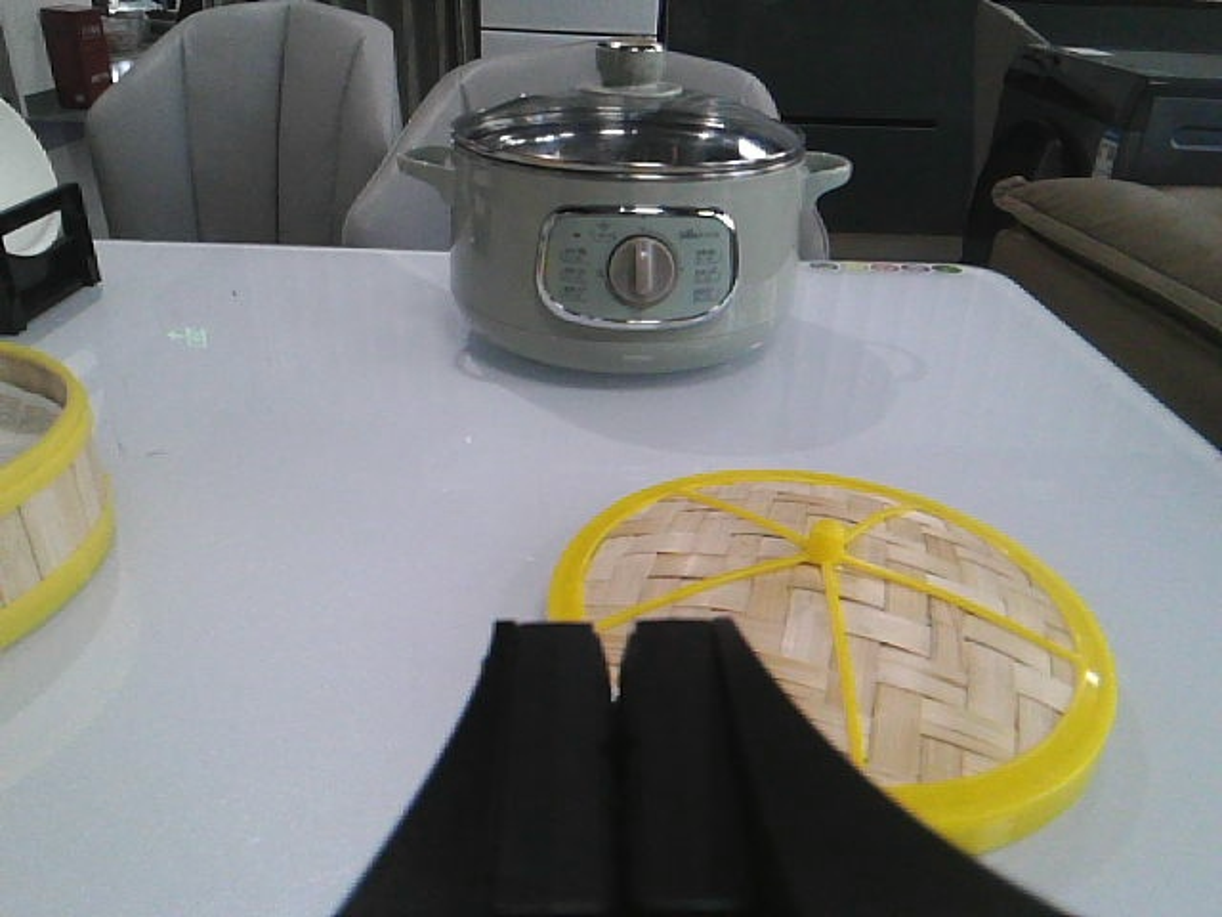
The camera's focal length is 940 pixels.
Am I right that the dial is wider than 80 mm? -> no
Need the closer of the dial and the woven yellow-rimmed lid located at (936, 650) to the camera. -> woven yellow-rimmed lid
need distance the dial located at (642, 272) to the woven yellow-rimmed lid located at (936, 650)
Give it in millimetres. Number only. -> 289
